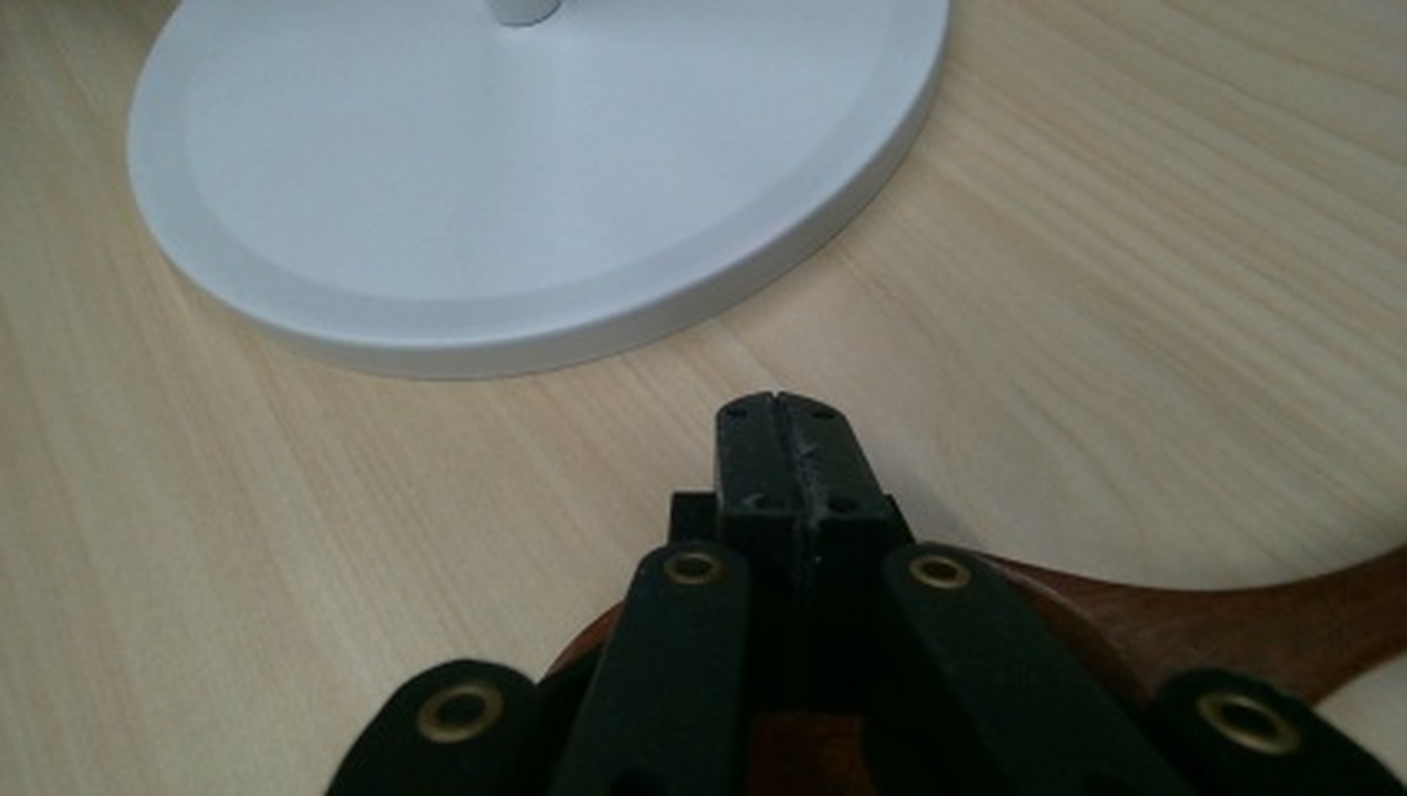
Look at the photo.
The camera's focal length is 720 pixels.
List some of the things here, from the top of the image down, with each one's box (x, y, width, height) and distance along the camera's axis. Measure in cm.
white round base: [129, 0, 820, 378]; 16.2 cm
brown wooden spoon: [551, 547, 856, 249]; 9.9 cm

